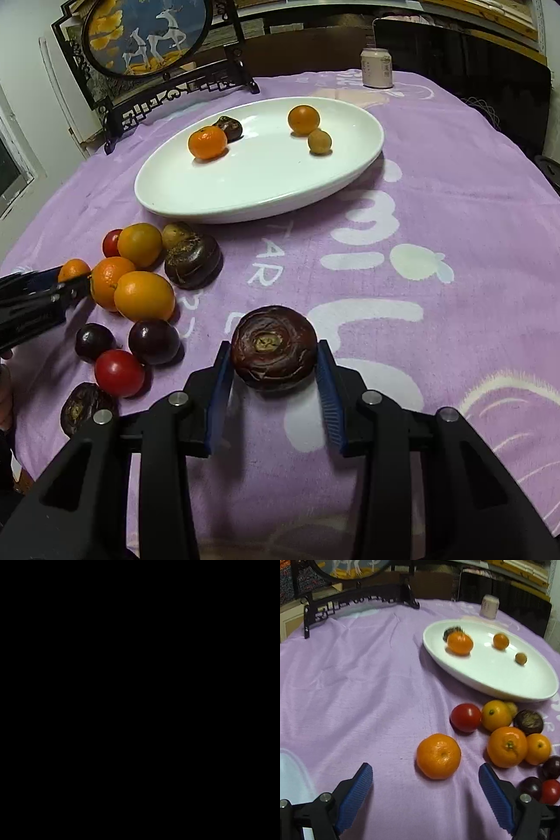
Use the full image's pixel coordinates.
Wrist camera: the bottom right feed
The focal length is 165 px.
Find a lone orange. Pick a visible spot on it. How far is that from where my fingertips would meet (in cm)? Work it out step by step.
Where the fingertips would meet: at (424, 763), depth: about 13.1 cm
Lone orange: at (438, 755), depth: about 12.6 cm
Ahead = object depth - fingertip depth = 12.6 - 13.1 = -0.5 cm
Right of the fingertips: about 1.1 cm
Down from the fingertips: about -0.8 cm
Total distance = sqrt(ahead^2 + right^2 + down^2) = sqrt((-0.5)^2 + 1.1^2 + (-0.8)^2) = 1.4 cm
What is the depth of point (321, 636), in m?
0.317
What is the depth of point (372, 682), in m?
0.205
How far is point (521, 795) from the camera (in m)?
0.069
